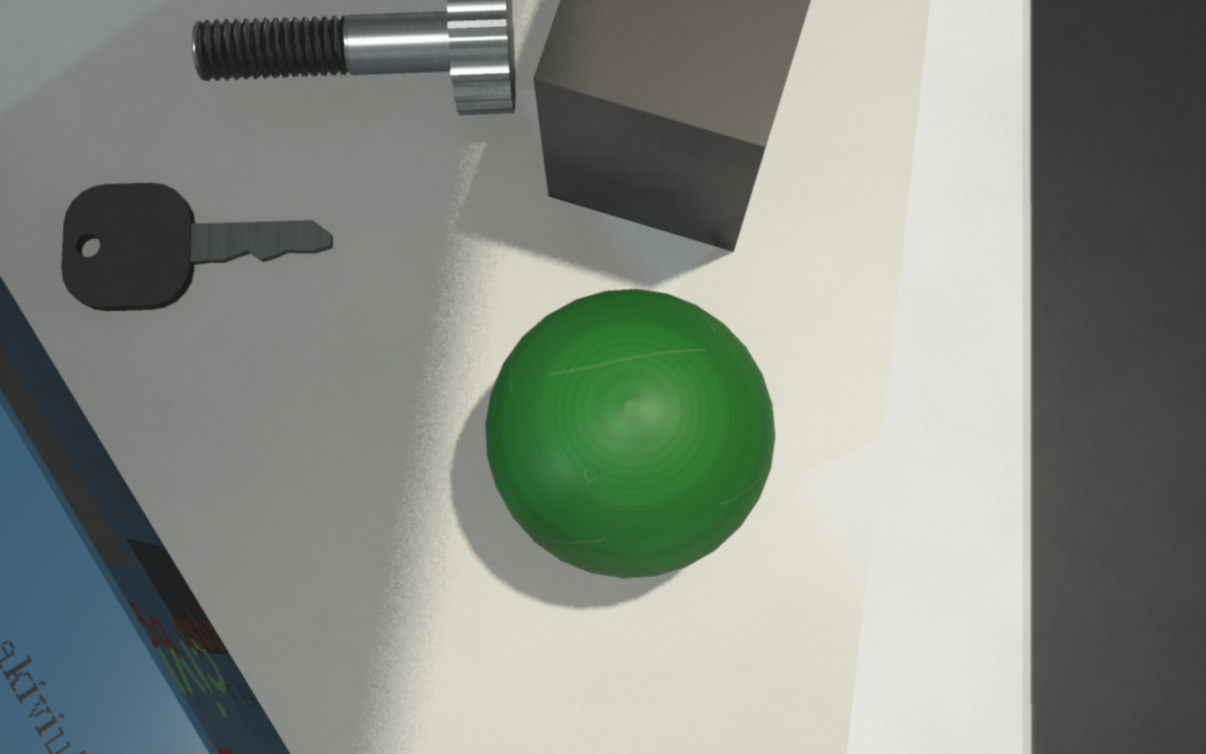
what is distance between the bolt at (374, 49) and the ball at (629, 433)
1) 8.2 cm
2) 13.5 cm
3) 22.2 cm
1

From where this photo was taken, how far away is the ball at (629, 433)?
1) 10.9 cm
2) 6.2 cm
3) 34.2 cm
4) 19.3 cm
4

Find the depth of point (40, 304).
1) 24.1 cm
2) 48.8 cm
1

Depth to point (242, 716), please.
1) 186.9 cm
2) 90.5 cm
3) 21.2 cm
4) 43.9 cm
3

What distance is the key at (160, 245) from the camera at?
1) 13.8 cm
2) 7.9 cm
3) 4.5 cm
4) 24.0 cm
4

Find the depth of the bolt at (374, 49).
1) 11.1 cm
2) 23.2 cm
2

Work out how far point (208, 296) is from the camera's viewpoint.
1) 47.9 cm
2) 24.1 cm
2

